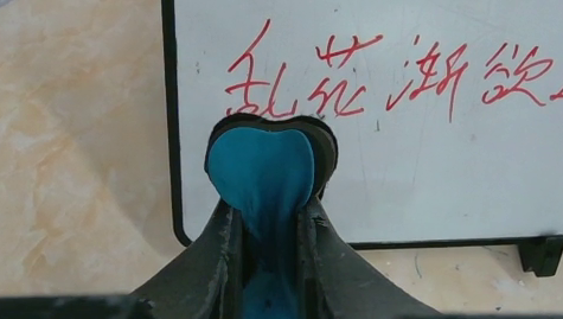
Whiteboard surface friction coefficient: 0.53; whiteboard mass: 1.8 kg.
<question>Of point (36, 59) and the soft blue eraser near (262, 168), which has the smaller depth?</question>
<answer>the soft blue eraser near (262, 168)</answer>
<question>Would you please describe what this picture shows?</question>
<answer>A gripper holds a blue object with a dark base over a whiteboard with red handwritten characters, which lies on a beige marbled surface.</answer>
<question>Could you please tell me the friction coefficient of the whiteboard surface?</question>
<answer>The friction coefficient of the whiteboard surface is 0.53.</answer>
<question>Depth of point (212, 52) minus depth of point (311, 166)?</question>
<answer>4.4 inches</answer>
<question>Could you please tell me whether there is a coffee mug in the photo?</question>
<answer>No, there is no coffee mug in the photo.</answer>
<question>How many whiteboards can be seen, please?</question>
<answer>One whiteboard.</answer>
